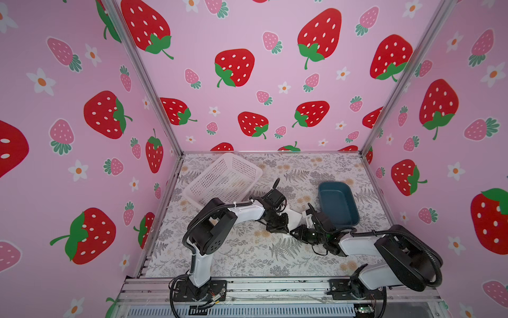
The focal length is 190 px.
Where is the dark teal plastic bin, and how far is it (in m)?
(337, 200), 1.010 m
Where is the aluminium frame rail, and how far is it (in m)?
(215, 293), 0.739 m
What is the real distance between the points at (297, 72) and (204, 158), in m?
0.722
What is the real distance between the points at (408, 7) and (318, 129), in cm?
59.9
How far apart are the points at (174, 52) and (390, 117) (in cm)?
110.9
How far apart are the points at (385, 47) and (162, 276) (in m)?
1.346
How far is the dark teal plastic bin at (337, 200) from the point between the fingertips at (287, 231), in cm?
32.5
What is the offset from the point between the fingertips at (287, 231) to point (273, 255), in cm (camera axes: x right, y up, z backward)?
-6.7, -9.0, 5.0
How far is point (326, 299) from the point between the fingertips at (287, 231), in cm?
29.1
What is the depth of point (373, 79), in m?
0.927
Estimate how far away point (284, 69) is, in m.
0.895
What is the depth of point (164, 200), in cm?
107.4
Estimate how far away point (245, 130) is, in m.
1.162
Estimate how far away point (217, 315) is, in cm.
70.9
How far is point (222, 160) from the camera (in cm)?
108.9
